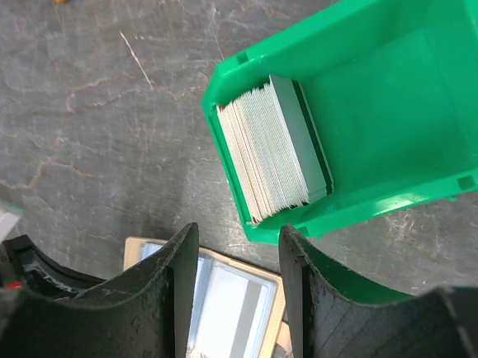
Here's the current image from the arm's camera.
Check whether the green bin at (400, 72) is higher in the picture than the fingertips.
Yes.

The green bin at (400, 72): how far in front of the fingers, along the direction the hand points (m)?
0.135 m.

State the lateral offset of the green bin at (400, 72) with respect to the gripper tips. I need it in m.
Right: 0.120 m.

